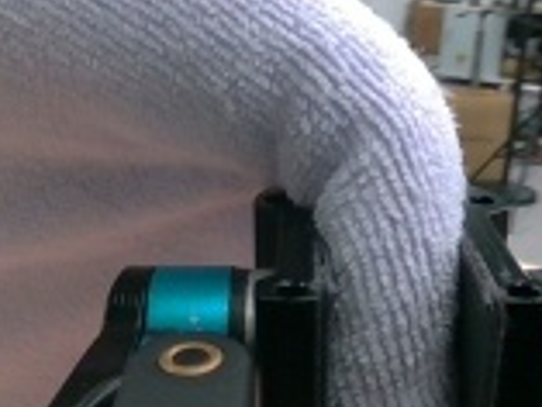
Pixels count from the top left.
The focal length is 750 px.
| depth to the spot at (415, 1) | 464.3cm. |
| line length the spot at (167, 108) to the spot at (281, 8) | 1.8cm. |
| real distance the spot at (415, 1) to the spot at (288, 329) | 482.3cm. |
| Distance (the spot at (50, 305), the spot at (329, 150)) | 5.6cm. |
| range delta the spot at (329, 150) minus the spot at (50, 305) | -3.1cm. |
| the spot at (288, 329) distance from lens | 8.0cm. |
